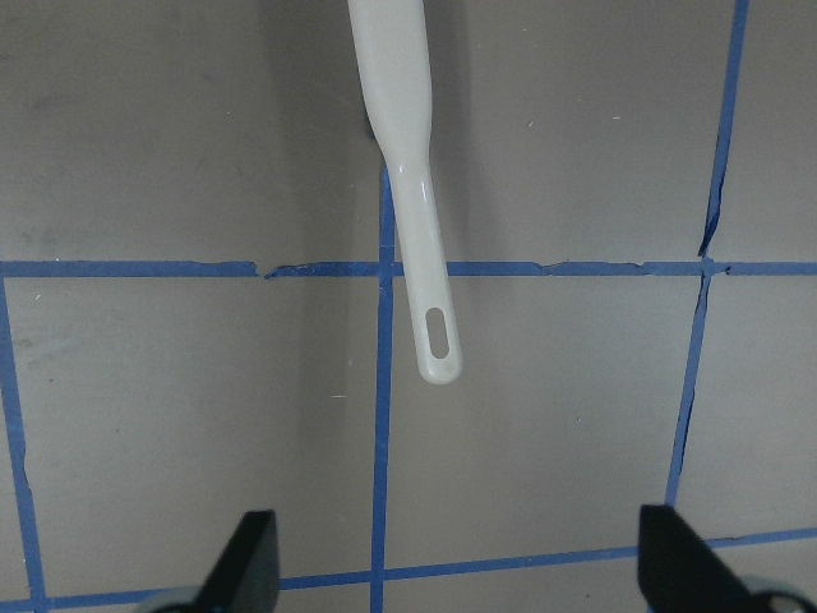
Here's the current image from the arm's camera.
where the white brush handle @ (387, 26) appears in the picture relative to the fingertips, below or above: above
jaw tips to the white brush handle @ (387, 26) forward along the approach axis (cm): 16.3
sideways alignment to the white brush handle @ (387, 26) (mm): 25 to the left
